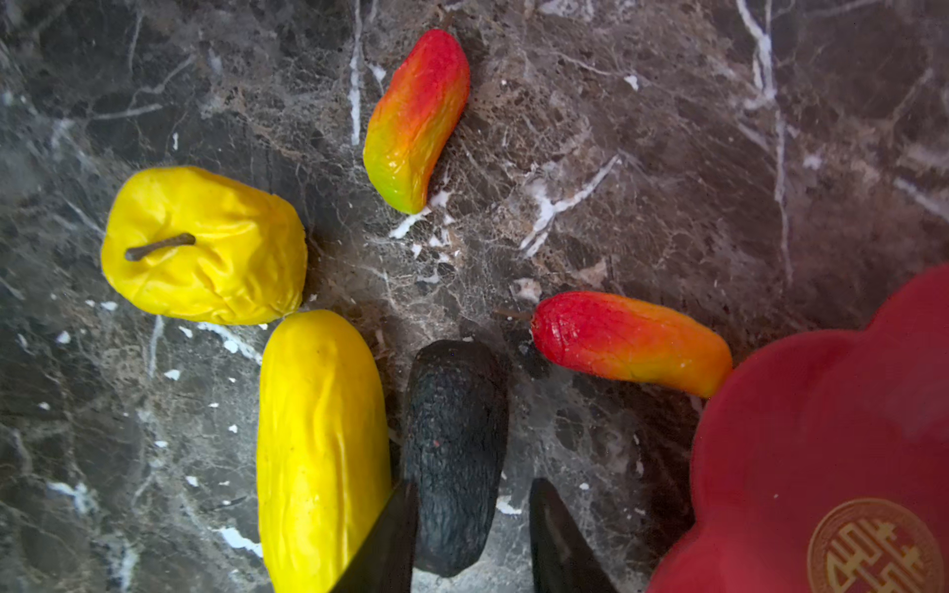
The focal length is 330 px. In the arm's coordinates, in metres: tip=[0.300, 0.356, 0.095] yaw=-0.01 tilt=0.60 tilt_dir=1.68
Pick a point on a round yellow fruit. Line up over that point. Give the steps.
Round yellow fruit: pixel (205, 246)
Going straight down, the gripper lands at: (475, 455)
Offset right in the picture ≈ -0.100 m
Offset up in the picture ≈ 0.074 m
Picture right, in the arm's axes = (cos(yaw), sin(yaw)) = (cos(-0.01), sin(-0.01)) = (1.000, -0.010)
Picture up, in the arm's axes = (-sin(yaw), cos(yaw)) = (0.010, 1.000)
Move = offset right * picture right + offset up * picture up = -0.100 * (1.000, -0.010) + 0.074 * (0.010, 1.000) = (-0.099, 0.075) m
New position = tip + move = (0.300, 0.356) + (-0.099, 0.075) = (0.201, 0.431) m
Distance to move = sqrt((-0.099)^2 + 0.075^2) = 0.124 m
Already lined up (within 0.02 m)? 0.124 >= 0.02, so no
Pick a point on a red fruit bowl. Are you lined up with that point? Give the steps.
Red fruit bowl: pixel (821, 436)
Going straight down, the gripper lands at: (475, 455)
Offset right in the picture ≈ 0.161 m
Offset up in the picture ≈ 0.001 m
Picture right, in the arm's axes = (cos(yaw), sin(yaw)) = (cos(-0.01), sin(-0.01)) = (1.000, -0.010)
Picture up, in the arm's axes = (-sin(yaw), cos(yaw)) = (0.010, 1.000)
Move = offset right * picture right + offset up * picture up = 0.161 * (1.000, -0.010) + 0.001 * (0.010, 1.000) = (0.161, -0.001) m
New position = tip + move = (0.300, 0.356) + (0.161, -0.001) = (0.461, 0.355) m
Distance to move = sqrt(0.161^2 + (-0.001)^2) = 0.161 m
Lined up (within 0.02 m)? 0.161 >= 0.02, so no
